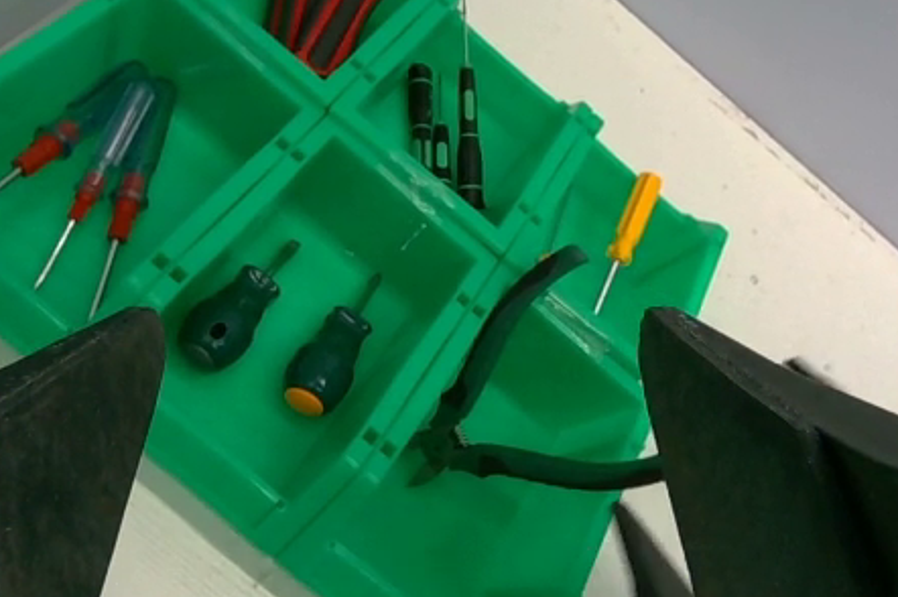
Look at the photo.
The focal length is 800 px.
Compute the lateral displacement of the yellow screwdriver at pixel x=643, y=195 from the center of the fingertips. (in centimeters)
Estimate: 14.7 centimeters right.
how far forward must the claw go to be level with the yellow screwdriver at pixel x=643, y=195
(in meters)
0.272 meters from the fingertips.
